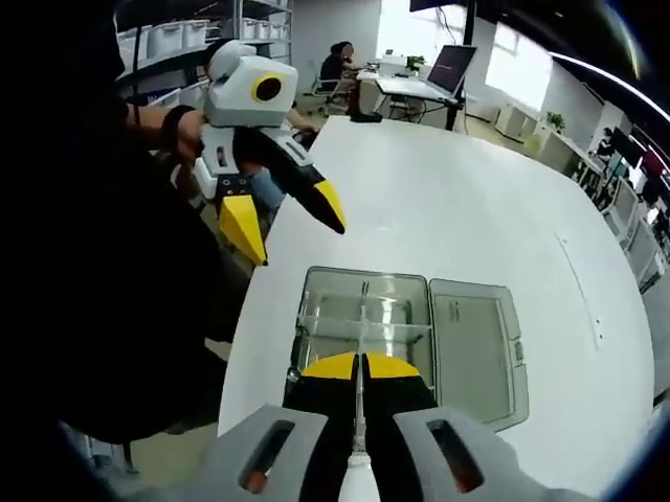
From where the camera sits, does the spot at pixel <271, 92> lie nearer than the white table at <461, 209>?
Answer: Yes.
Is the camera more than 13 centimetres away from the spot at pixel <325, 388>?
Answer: No.
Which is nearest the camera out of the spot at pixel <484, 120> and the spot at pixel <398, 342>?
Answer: The spot at pixel <398, 342>.
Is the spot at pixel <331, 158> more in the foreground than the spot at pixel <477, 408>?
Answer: No.
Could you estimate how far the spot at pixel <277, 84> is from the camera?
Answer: 13.4 centimetres.
